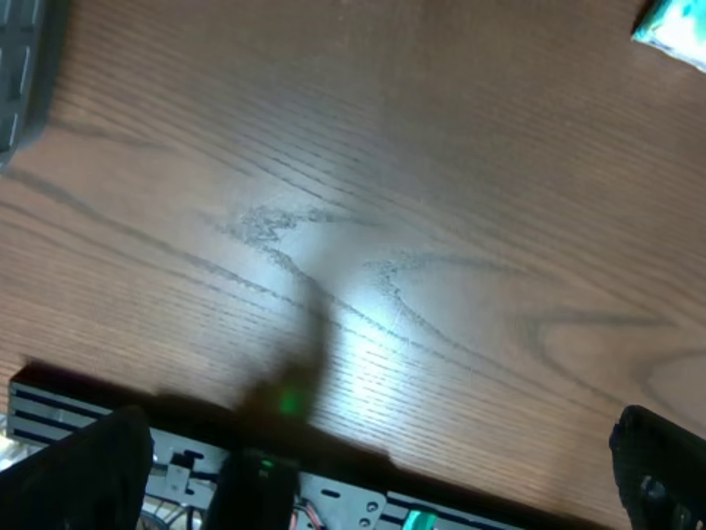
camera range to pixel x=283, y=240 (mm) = 332
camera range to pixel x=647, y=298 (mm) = 324
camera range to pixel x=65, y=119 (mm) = 314
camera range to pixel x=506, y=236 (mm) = 316
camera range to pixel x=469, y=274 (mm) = 329
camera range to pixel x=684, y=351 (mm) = 337
